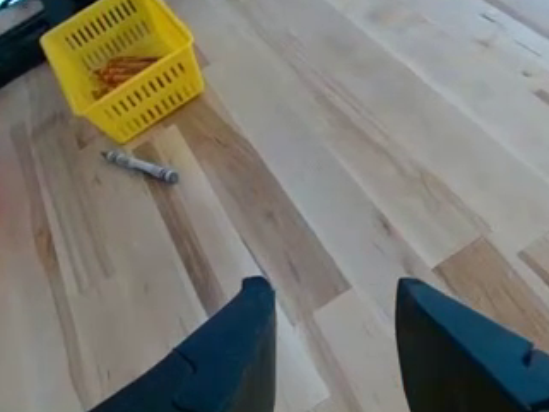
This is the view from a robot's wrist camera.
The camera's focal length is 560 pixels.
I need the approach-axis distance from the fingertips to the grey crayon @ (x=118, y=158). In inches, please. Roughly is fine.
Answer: ~14 inches
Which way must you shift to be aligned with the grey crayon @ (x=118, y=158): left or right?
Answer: Left
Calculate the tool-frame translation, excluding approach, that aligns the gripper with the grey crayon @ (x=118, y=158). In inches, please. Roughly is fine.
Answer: 6 inches to the left; 3 inches down
